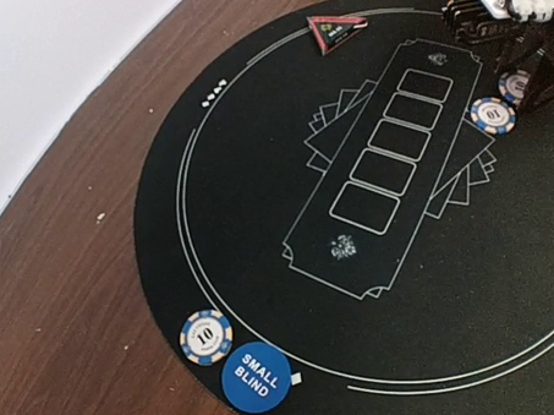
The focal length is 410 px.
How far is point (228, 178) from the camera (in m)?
0.35
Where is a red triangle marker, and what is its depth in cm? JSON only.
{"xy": [332, 31], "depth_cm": 40.0}
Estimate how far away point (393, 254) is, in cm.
27.9
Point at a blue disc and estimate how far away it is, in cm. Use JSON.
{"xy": [256, 373], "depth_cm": 26.7}
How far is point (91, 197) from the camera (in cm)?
40.6
